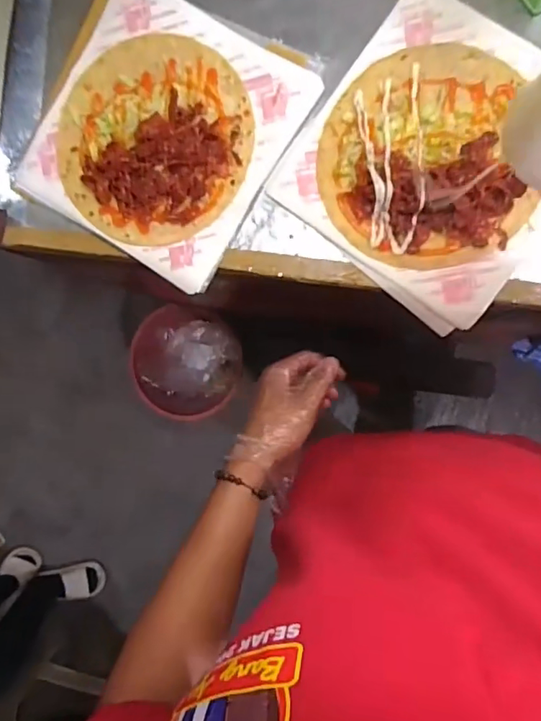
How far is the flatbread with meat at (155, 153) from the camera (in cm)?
53.4
